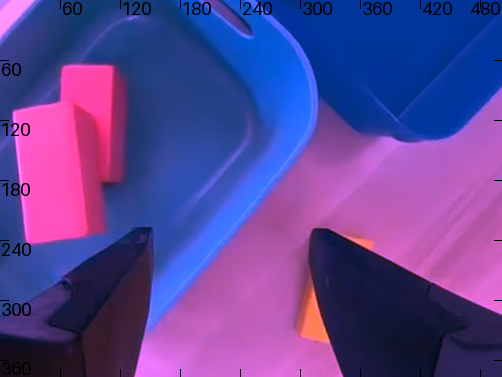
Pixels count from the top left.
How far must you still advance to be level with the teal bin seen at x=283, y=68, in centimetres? approx. 9.5 centimeters
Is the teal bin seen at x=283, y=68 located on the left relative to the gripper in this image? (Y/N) N
